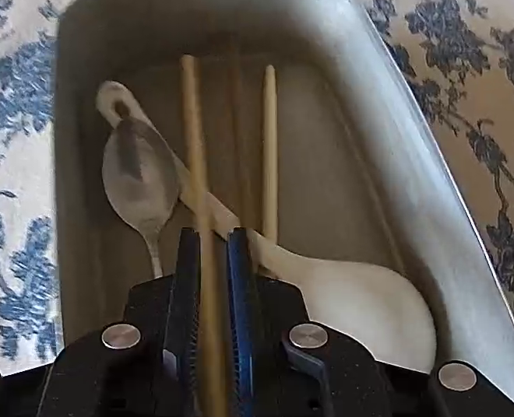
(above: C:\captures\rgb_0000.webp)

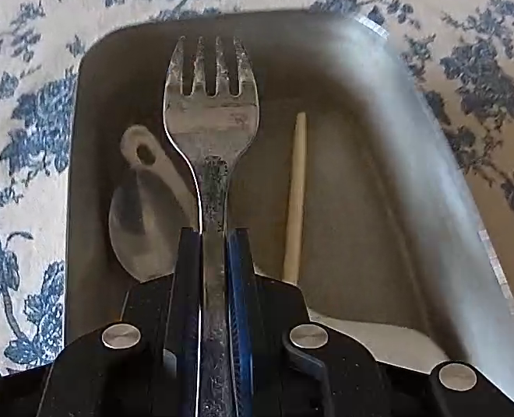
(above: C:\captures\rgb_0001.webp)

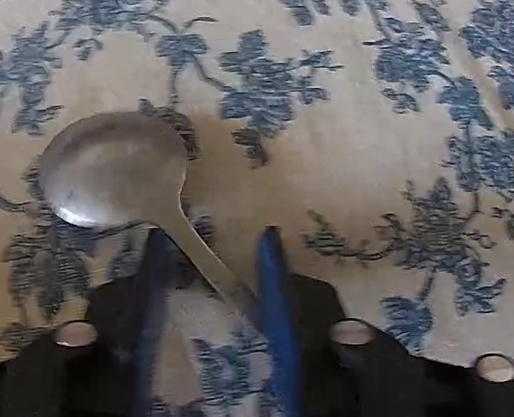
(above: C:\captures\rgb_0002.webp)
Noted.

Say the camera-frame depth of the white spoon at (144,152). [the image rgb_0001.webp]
19.1 cm.
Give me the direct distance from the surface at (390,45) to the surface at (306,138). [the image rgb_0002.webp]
5.7 cm.
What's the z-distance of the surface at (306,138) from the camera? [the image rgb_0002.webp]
15.2 cm.
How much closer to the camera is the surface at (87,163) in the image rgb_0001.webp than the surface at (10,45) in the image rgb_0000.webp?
6.4 cm.
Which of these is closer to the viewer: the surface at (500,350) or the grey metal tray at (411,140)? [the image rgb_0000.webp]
The surface at (500,350).
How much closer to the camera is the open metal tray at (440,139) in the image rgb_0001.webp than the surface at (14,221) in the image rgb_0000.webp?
3.0 cm.
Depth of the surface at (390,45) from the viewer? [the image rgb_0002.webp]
17.2 cm.
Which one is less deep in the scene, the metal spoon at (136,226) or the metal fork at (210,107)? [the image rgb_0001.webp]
The metal fork.
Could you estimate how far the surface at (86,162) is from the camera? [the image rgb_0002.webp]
13.6 cm.
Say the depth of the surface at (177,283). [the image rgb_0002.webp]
13.0 cm.
